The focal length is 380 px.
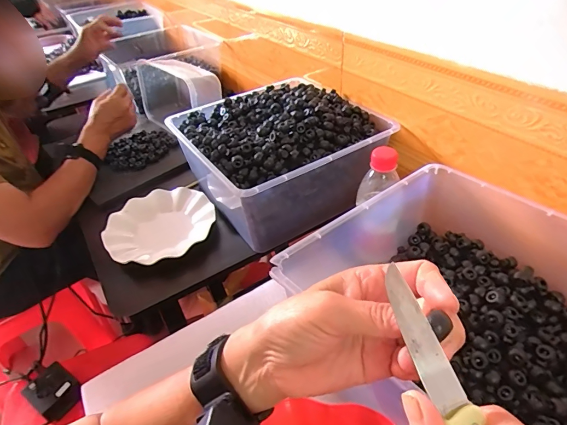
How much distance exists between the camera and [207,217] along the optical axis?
2.128ft

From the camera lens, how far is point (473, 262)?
1.525ft

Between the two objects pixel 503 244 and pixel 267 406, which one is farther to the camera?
pixel 503 244

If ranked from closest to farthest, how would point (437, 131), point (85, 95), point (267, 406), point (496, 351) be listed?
point (267, 406) < point (496, 351) < point (437, 131) < point (85, 95)

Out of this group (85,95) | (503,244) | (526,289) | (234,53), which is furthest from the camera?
(85,95)

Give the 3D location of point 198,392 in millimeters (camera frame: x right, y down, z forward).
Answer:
(-59, 127, 266)

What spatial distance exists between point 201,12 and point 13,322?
921 mm

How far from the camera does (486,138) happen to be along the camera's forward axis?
0.482 metres

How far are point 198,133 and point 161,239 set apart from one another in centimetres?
18.7

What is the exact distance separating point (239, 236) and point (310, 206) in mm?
132

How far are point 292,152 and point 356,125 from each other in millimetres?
128

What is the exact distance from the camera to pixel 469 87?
0.475 m

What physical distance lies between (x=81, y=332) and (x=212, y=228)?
0.574 metres

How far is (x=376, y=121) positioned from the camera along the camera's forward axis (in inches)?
24.93

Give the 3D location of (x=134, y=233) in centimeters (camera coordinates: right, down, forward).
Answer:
(-25.4, 3.6, 64.3)

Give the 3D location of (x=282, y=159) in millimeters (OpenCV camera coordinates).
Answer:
(-2, -75, 538)

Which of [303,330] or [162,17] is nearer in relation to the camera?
[303,330]

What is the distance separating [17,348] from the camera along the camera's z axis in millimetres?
1261

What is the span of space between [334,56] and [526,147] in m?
0.352

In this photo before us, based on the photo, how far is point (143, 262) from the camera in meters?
0.575

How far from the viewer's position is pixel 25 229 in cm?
65.6

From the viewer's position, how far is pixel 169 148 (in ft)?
2.720
